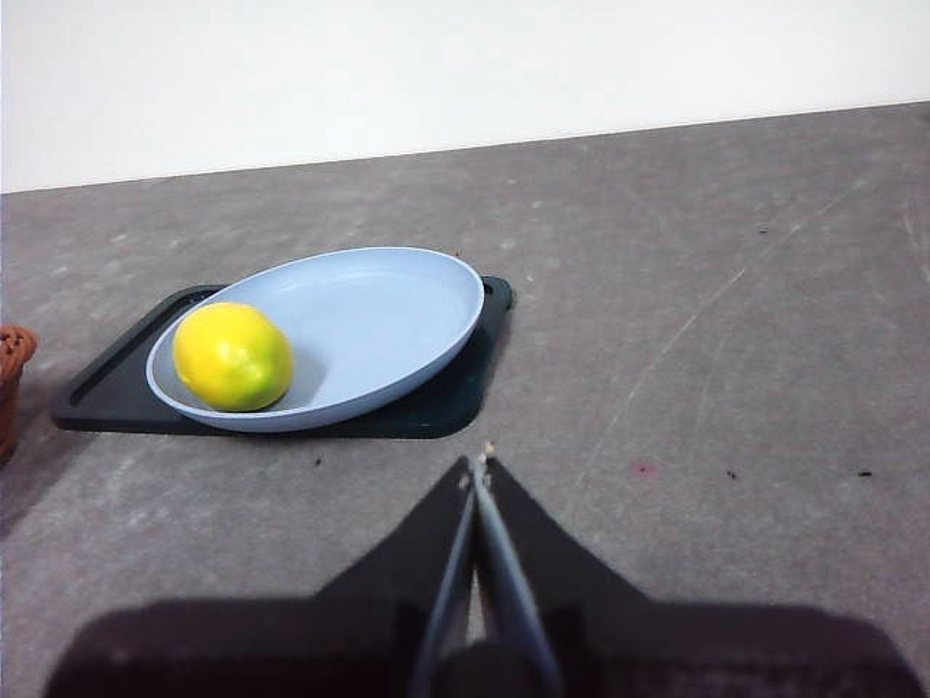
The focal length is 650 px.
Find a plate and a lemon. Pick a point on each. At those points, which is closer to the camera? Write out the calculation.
Plate: pixel (375, 319), depth ≈ 42.6 cm
Lemon: pixel (234, 359), depth ≈ 32.8 cm
Compare the depths: 32.8 < 42.6
Closer to the camera: lemon
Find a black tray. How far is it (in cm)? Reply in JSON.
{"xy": [108, 399], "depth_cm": 40.4}
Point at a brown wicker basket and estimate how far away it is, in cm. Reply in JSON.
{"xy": [18, 341], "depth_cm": 35.8}
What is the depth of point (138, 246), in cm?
64.7
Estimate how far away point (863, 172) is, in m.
0.539
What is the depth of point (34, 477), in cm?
35.7
